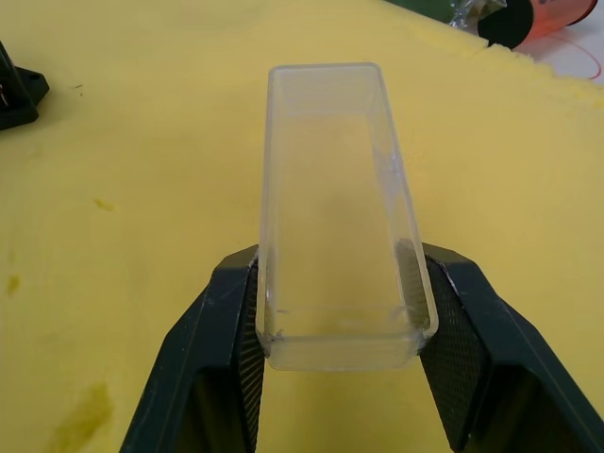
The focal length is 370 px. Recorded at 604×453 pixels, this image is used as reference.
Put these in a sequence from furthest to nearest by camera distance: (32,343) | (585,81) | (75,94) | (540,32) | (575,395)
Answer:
(540,32) > (585,81) > (75,94) > (32,343) > (575,395)

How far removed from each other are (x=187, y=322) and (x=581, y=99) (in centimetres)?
26.1

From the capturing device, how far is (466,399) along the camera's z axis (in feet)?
0.209

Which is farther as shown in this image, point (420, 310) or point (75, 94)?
point (75, 94)

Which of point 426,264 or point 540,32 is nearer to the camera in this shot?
point 426,264

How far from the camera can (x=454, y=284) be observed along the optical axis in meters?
0.070

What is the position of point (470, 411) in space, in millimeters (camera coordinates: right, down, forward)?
(29, 32, 63)

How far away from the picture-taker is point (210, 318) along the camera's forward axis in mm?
66

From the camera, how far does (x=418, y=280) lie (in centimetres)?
7.8

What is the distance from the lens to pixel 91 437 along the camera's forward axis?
0.307ft

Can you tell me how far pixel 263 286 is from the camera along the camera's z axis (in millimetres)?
77

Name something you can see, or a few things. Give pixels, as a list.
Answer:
- clear rectangular plastic cover [332, 221]

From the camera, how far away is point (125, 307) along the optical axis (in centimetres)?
11.5

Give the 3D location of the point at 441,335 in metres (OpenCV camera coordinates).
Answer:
(0.027, 0.022, 0.073)

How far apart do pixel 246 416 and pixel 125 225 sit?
95 millimetres

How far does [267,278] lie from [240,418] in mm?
27

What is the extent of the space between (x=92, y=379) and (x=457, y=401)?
0.094 m

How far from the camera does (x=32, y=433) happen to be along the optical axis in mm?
93
